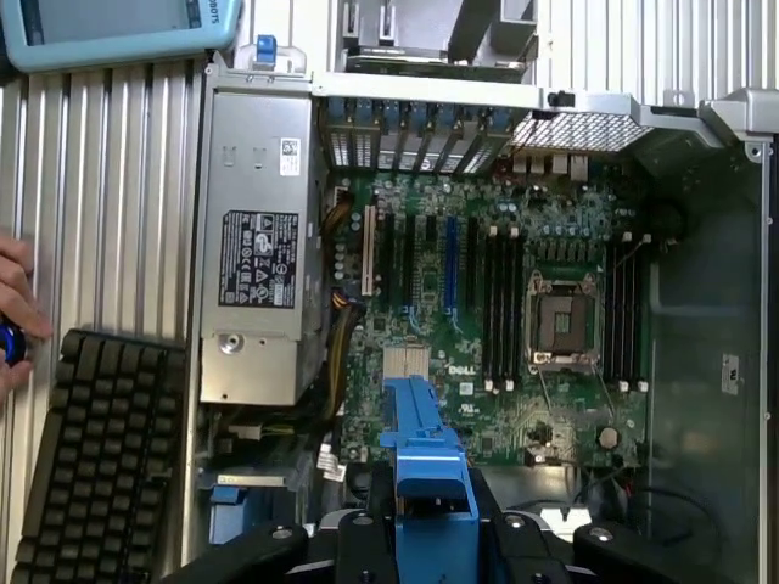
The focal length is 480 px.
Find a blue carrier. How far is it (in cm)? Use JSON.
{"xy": [426, 482], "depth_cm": 10.6}
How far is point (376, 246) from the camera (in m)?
0.47
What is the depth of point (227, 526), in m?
0.32
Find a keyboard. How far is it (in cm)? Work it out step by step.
Position in the image: (96, 470)
Edge pixels: (37, 453), (172, 475)
Size in the image = sqrt((172 - 37)^2 + (475 - 453)^2) = 137 px
Physical size: about 12.2 cm
Depth = focal length * physical size / size in the image = 480 * 12.2 / 137 = 42.7 cm
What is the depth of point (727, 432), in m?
0.38
